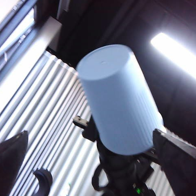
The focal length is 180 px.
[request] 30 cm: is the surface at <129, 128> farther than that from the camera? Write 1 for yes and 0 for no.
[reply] 0
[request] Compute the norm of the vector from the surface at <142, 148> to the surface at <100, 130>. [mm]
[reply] About 57 mm
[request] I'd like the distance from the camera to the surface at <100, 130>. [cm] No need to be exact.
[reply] About 25 cm
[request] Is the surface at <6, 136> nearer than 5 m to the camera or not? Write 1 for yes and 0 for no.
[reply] 1
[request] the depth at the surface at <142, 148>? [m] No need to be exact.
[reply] About 0.23 m
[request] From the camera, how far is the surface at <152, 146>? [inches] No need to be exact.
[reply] About 9 in
